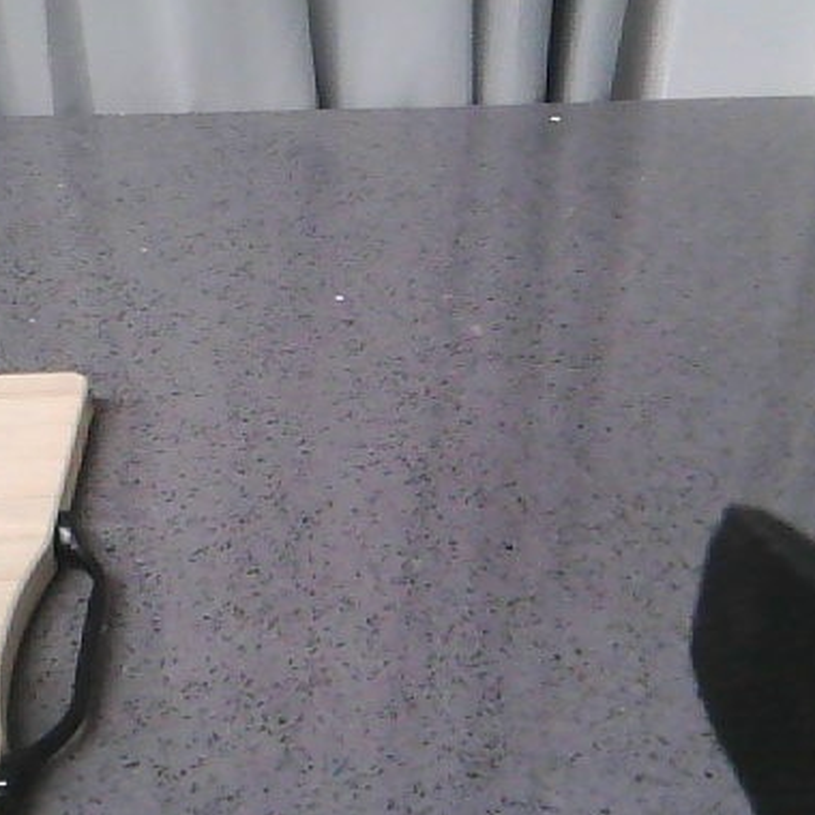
Operator: How much more forward travel do the fingers need to be level with the black loop handle? (Unit: cm)
Robot: 13.9 cm
Operator: The black loop handle is the target. How far do I shift sideways and vertically to align? (Unit: cm)
Robot: left: 8.5 cm; down: 16.1 cm
